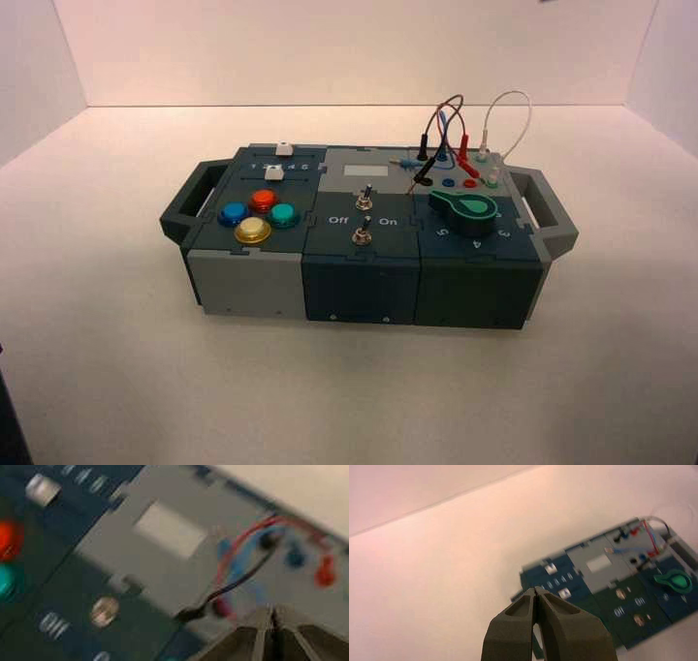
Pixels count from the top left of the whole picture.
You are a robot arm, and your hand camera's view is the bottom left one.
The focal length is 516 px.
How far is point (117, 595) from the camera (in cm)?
34.8
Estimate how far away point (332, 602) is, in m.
0.34
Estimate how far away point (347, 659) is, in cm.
9.9
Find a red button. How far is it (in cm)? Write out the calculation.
Pixel: (1, 539)
Edges: (0, 521), (0, 562)
Size in pixels = 562 - 521 = 41 px
Physical size ~ 3.0 cm
Depth = focal length * physical size / size in pixels = 516 * 3.0 / 41 = 37.8 cm
